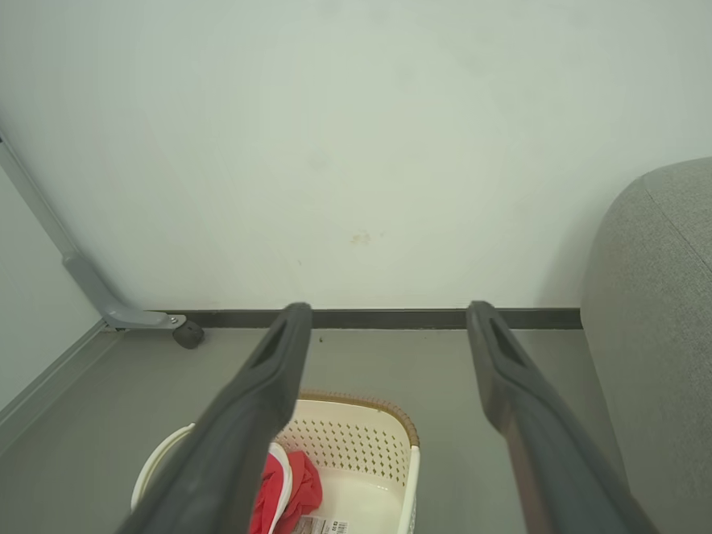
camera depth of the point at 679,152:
46 centimetres
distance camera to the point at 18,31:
66 centimetres
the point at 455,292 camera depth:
69 centimetres
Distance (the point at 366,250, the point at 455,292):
17 centimetres
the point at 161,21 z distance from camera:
59 centimetres
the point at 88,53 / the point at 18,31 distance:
12 centimetres
